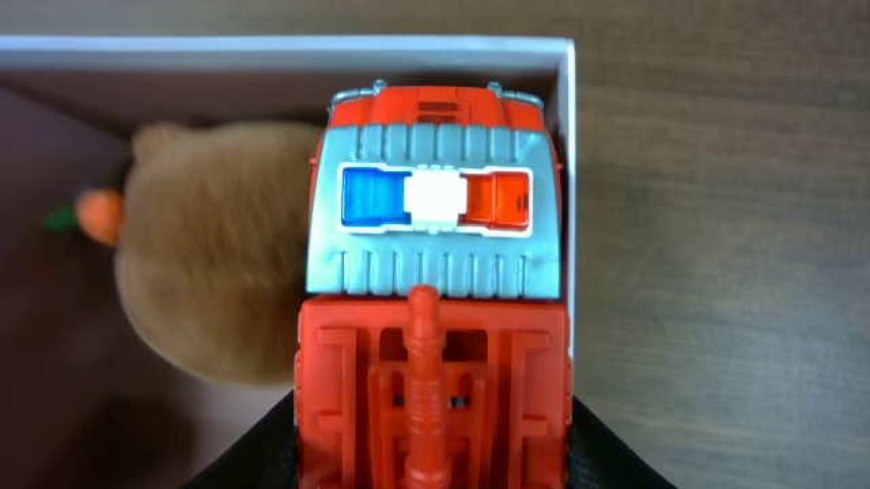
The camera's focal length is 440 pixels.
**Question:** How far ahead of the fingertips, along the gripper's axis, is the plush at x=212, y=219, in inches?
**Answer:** 2.0 in

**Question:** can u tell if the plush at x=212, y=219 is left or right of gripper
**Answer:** left

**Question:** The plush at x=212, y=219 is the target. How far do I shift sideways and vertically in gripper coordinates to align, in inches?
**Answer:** 2.6 in left / 0.9 in up

